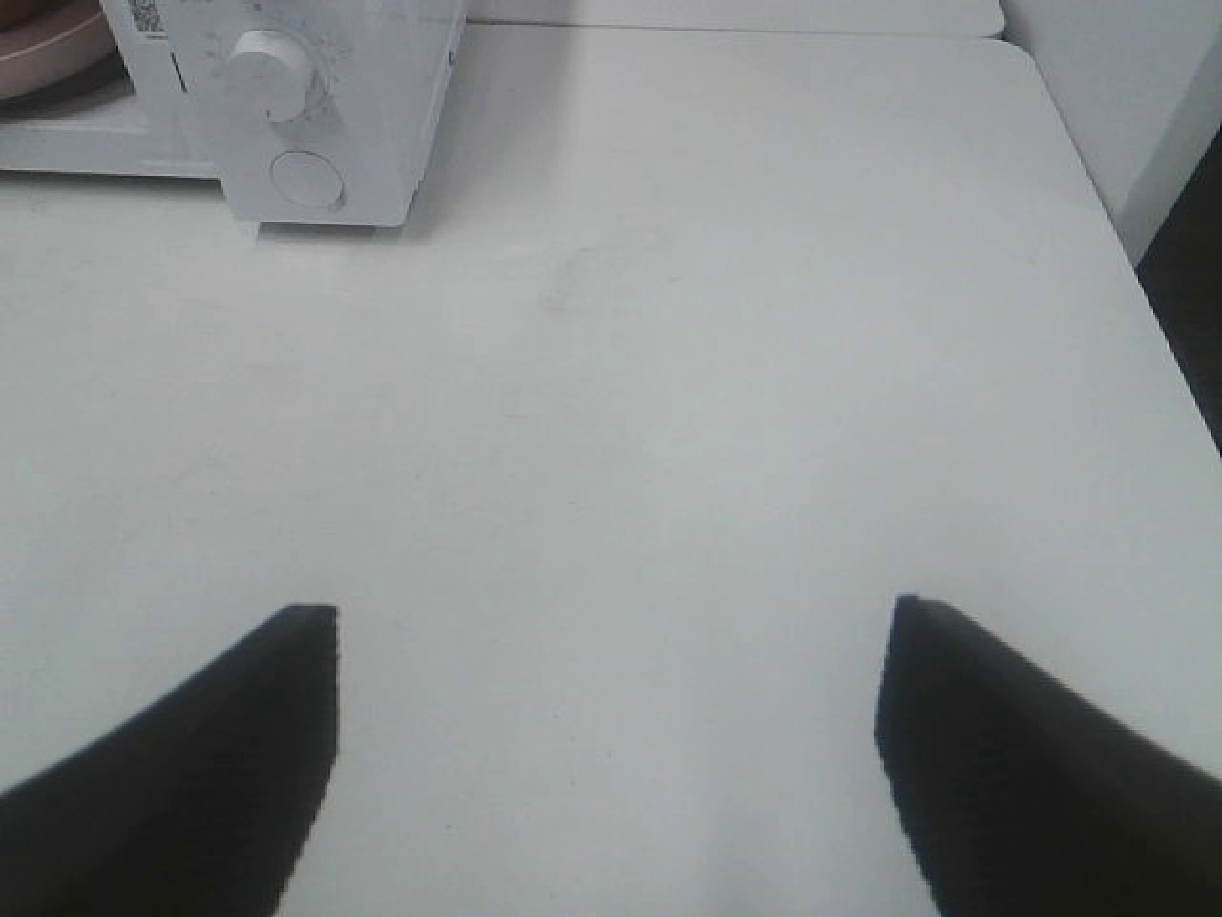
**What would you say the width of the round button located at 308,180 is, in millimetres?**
34

